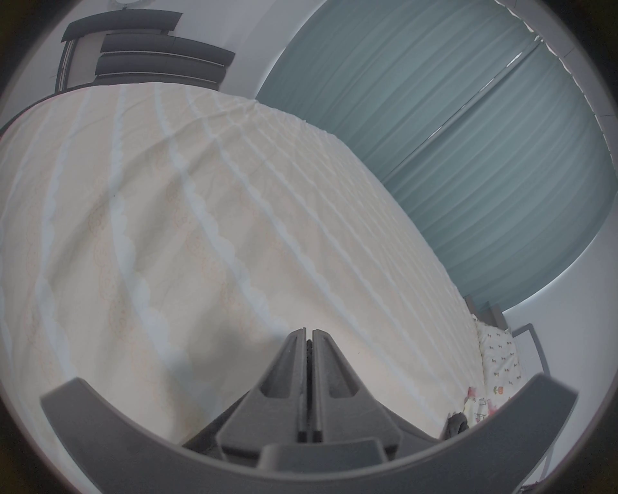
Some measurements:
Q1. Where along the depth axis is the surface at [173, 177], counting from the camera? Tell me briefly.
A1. The range from the camera to the surface at [173, 177] is 13.9 cm.

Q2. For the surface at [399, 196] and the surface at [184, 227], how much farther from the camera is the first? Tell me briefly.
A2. With the surface at [184, 227] set to zero depth, the surface at [399, 196] sits at 107.9 cm.

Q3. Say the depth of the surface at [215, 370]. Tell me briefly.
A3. The depth of the surface at [215, 370] is 8.8 cm.

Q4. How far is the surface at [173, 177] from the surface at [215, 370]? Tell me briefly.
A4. Going straight from the surface at [173, 177] to the surface at [215, 370] covers 18.3 cm.

